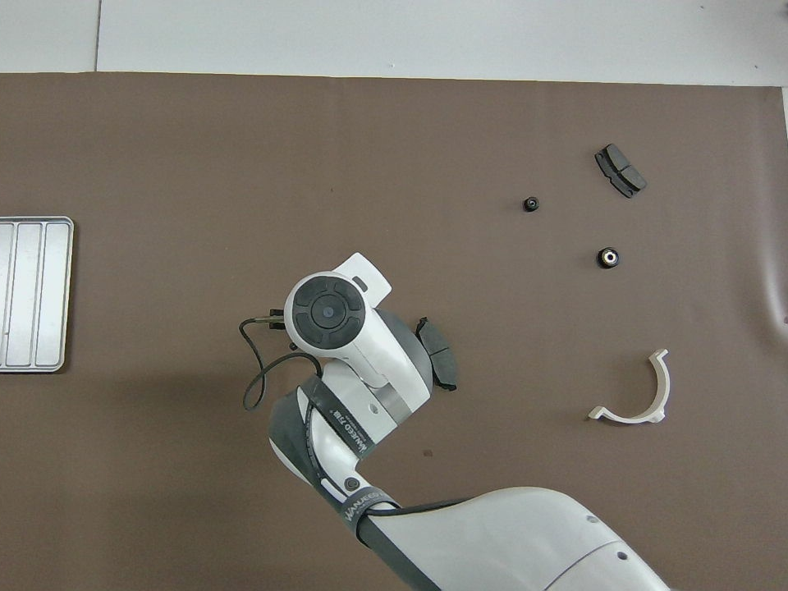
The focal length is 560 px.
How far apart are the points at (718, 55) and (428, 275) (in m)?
0.621
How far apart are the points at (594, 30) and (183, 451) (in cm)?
96.3
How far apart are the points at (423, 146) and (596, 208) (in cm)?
29.3
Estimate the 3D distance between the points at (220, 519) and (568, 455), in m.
0.531
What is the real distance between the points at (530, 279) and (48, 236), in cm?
76.5
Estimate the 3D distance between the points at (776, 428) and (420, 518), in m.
0.730
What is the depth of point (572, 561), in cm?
37.9
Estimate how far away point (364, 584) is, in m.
0.823
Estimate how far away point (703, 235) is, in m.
0.895
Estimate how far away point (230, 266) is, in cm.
88.8
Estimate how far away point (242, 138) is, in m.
0.917
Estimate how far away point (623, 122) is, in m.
0.927
